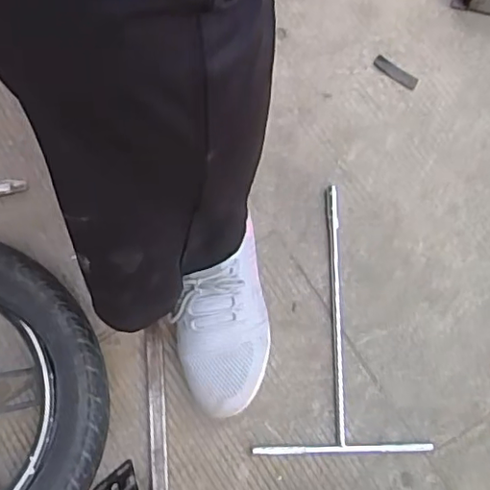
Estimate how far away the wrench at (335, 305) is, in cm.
62.5
